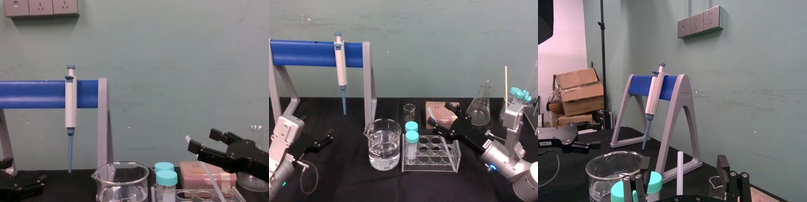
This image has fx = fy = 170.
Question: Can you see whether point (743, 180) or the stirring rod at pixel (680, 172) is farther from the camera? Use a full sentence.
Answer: Of point (743, 180) and the stirring rod at pixel (680, 172), the one with the larger depth is the stirring rod at pixel (680, 172).

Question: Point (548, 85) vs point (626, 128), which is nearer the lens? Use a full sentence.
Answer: Measured from the camera, the closer of point (548, 85) and point (626, 128) is point (626, 128).

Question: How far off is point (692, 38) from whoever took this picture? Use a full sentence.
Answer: The depth of point (692, 38) is 34.1 inches.

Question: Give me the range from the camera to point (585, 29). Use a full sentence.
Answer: Measured from the camera, point (585, 29) is 92.1 inches away.

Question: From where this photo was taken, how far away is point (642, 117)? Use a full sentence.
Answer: The estimated depth of point (642, 117) from the camera is 27.1 inches.

